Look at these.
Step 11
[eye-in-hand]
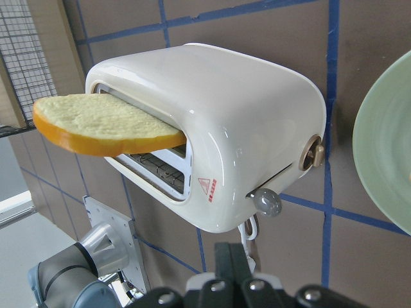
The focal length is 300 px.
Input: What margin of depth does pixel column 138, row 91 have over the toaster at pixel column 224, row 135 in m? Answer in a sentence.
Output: Pixel column 138, row 91 sits deeper in the scene than the toaster at pixel column 224, row 135, by 0.048 m.
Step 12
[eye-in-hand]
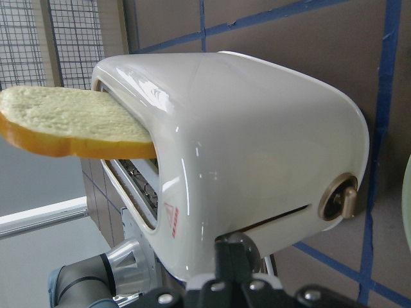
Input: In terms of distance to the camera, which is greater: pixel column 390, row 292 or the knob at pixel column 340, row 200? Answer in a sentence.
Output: Of pixel column 390, row 292 and the knob at pixel column 340, row 200, the one with the larger depth is pixel column 390, row 292.
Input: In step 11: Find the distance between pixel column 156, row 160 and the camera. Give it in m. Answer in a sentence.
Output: Measured from the camera, pixel column 156, row 160 is 0.321 m away.
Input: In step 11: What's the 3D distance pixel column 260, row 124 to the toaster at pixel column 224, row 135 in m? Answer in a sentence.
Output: Pixel column 260, row 124 and the toaster at pixel column 224, row 135 sit about 0.036 m from each other.
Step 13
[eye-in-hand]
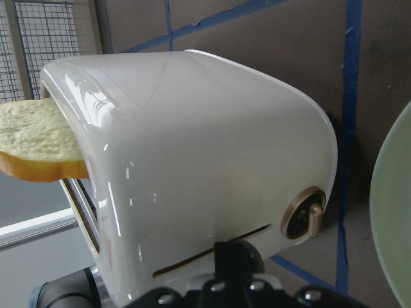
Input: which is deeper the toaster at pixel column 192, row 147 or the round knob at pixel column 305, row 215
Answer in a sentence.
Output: Seen from the camera, of the toaster at pixel column 192, row 147 and the round knob at pixel column 305, row 215 the further one is the round knob.
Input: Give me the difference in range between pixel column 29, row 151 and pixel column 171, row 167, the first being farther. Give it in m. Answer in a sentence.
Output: The camera's distance to pixel column 29, row 151 is greater than its distance to pixel column 171, row 167 by 0.026 m.
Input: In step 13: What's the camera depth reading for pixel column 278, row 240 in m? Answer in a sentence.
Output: The distance from the camera to pixel column 278, row 240 comes out to 0.190 m.
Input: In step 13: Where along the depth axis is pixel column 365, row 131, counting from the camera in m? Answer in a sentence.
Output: Pixel column 365, row 131 appears at a camera distance of 0.196 m.
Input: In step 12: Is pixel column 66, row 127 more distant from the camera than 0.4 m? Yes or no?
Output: no
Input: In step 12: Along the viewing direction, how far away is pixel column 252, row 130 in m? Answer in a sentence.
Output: The distance between the lens and pixel column 252, row 130 is 0.170 m.
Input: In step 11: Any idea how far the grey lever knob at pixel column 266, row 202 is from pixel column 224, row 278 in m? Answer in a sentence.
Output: The direct distance between the grey lever knob at pixel column 266, row 202 and pixel column 224, row 278 works out to 0.116 m.
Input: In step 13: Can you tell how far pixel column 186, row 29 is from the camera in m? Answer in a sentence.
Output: The z-distance from the camera to pixel column 186, row 29 is 0.346 m.
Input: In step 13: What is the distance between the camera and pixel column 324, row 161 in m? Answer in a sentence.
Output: The distance from the camera to pixel column 324, row 161 comes out to 0.193 m.
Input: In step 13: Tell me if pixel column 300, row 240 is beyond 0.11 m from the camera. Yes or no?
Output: yes
